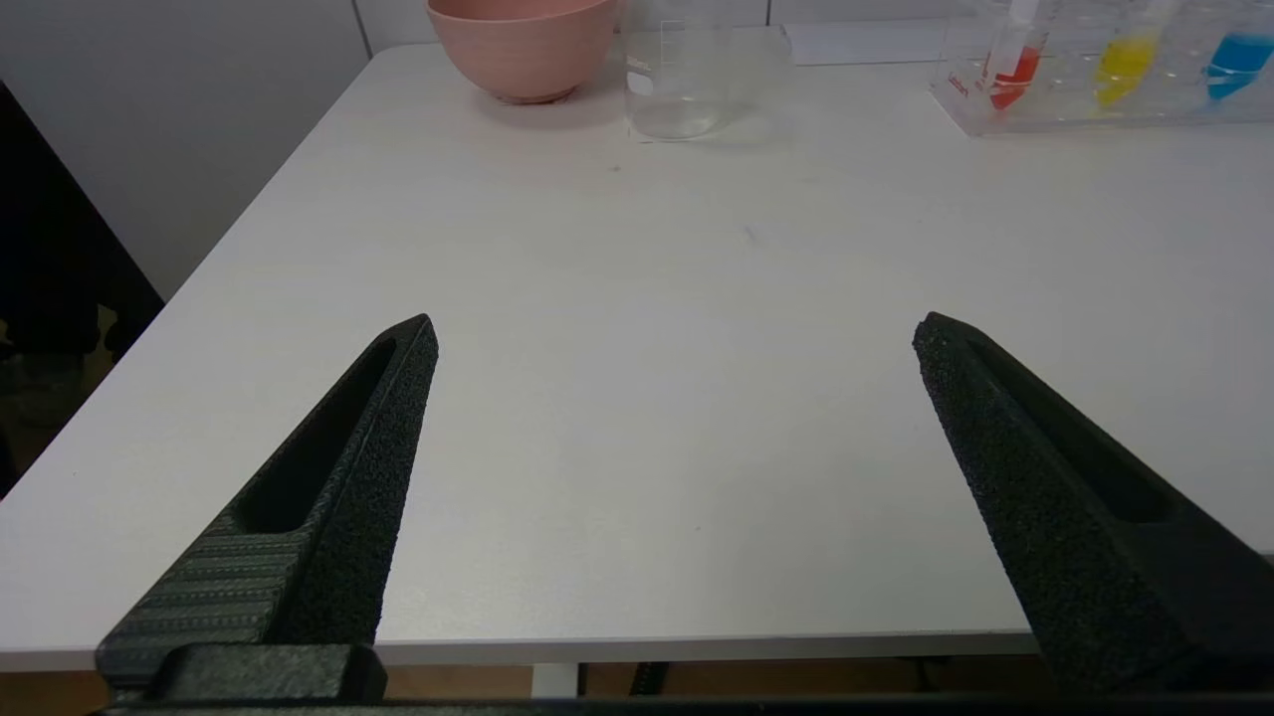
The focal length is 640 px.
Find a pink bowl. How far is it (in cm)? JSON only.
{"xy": [521, 42], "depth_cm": 45.0}
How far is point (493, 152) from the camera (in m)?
0.45
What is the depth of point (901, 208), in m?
0.37
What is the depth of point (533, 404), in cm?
28.4
